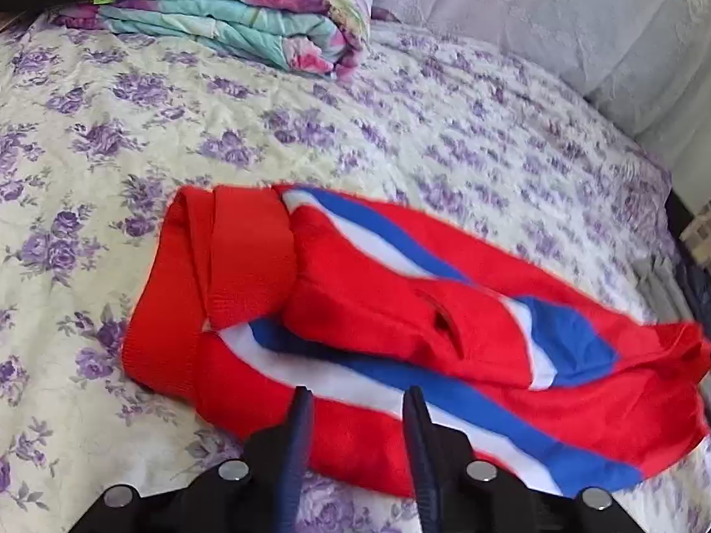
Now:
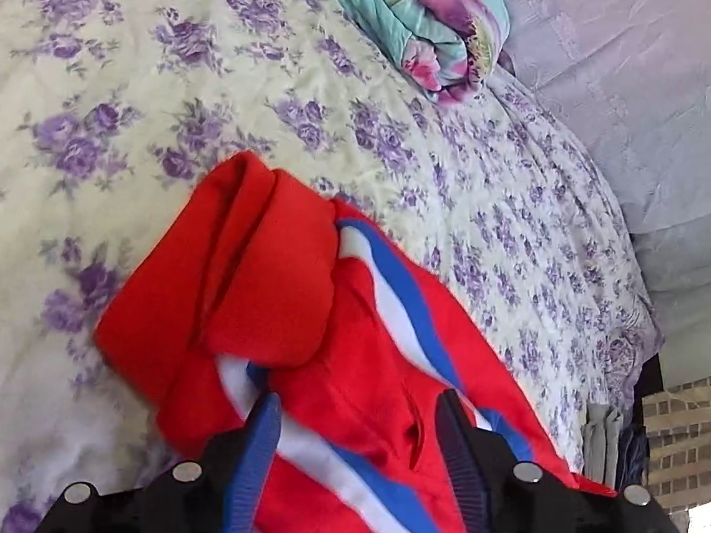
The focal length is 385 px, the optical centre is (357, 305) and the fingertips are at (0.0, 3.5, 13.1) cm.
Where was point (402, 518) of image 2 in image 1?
[478, 421]
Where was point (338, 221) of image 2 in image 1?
[277, 197]
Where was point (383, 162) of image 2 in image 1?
[310, 145]
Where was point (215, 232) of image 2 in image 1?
[189, 256]
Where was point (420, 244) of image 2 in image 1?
[379, 192]
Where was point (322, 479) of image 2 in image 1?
[365, 404]
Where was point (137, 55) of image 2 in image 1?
[68, 169]
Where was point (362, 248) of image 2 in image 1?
[302, 204]
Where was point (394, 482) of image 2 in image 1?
[449, 379]
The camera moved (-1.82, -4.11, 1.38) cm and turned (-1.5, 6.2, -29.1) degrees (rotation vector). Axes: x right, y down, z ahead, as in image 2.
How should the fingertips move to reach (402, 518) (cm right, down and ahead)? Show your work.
Match in image 1: (478, 421)
Lens distortion: too large to triangulate
Depth by eye ~ 18.0 cm
Right of the camera ~ 2.4 cm
Down from the camera ~ 11.3 cm
Offset = (right, down, depth) - fingertips = (2.4, 11.3, 18.0) - (0.0, 3.5, 13.1) = (2.4, 7.8, 4.9) cm
Would the fingertips close on that exact spot? no
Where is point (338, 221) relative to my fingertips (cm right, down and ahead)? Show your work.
Match in image 1: (277, 197)
Lens distortion: too large to triangulate
Depth by eye ~ 17.4 cm
Right of the camera = (x - centre x) * depth / focal length = (338 - 357) * 17.4 / 385 = -0.9 cm
Down from the camera = (y - centre y) * depth / focal length = (221 - 305) * 17.4 / 385 = -3.8 cm
Offset = (right, down, depth) - fingertips = (-0.9, -3.8, 17.4) - (0.0, 3.5, 13.1) = (-0.9, -7.3, 4.3) cm
Would the fingertips close on that exact spot? no
